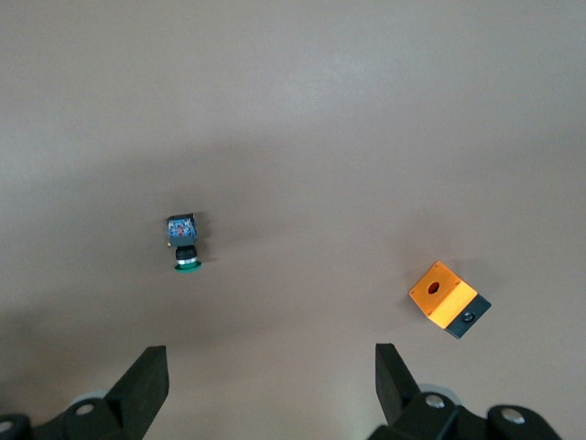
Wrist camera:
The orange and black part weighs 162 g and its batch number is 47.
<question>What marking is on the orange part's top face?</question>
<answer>A dark round hole</answer>
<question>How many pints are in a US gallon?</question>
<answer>8 pints</answer>
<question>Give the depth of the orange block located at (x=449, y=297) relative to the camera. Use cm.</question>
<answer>roughly 49.3 centimeters</answer>
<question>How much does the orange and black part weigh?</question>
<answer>The orange and black part weighs 162 g.</answer>
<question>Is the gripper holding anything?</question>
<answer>No, the gripper's fingers are open and empty.</answer>
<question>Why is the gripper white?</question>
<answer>The gripper's fingers are actually black, not white.</answer>
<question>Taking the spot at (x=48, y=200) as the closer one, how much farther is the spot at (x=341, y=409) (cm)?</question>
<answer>roughly 14.7 centimeters</answer>
